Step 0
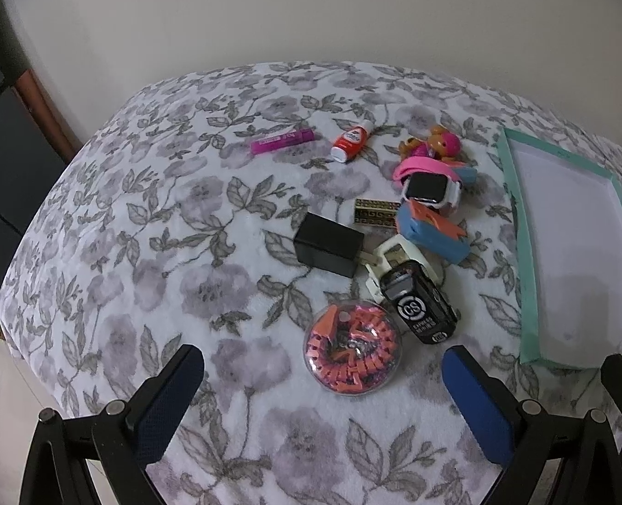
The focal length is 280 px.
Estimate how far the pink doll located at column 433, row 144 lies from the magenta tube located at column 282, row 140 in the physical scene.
18.2 cm
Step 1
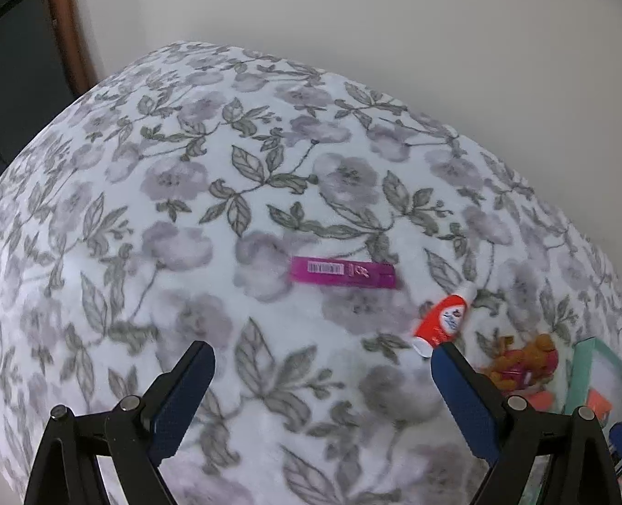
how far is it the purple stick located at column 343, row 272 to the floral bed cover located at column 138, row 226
18.5 cm
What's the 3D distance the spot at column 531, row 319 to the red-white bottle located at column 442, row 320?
12.8 cm
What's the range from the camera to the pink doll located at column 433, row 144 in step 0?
28.2 cm
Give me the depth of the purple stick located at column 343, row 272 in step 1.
21.0 cm
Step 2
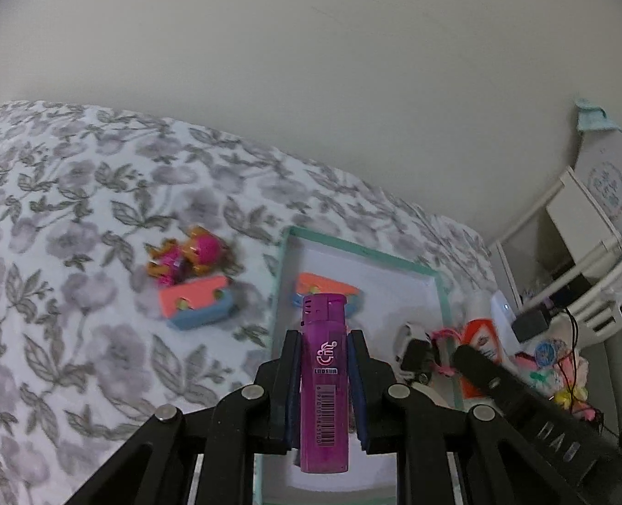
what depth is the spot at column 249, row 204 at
36.9 cm
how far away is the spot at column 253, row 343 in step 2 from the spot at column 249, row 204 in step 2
18.8 cm
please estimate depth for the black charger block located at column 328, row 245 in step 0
21.7 cm
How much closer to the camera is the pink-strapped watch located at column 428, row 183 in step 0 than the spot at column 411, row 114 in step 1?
11.0 cm
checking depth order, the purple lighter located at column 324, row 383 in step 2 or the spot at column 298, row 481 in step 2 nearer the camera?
the purple lighter located at column 324, row 383 in step 2
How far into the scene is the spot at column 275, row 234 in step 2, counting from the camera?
35.5 cm
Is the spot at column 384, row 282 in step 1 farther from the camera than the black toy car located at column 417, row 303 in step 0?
yes
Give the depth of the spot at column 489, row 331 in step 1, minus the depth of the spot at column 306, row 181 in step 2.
-23.5 cm
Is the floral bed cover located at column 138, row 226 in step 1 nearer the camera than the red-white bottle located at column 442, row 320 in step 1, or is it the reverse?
the red-white bottle
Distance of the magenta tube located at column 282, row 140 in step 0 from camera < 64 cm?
yes
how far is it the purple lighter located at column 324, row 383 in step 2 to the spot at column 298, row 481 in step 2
17.3 cm
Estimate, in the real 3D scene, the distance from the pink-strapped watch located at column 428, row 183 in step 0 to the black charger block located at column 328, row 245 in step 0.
10.6 cm
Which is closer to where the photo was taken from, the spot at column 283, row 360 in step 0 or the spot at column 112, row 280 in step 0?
the spot at column 283, row 360 in step 0
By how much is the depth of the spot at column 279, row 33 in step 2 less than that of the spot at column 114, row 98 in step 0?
36.1 cm
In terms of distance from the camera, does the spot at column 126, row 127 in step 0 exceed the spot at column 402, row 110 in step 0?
yes
